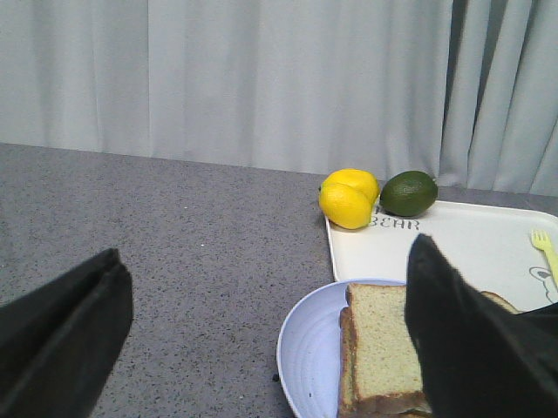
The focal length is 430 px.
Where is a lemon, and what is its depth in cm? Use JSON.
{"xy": [343, 204], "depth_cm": 57.2}
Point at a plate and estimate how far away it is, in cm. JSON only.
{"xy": [309, 343], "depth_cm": 38.5}
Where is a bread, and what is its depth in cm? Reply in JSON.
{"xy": [380, 383], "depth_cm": 31.8}
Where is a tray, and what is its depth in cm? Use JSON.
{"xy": [483, 239], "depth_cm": 61.9}
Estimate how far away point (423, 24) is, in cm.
67.1
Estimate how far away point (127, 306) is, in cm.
9.7
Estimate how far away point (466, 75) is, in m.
0.692
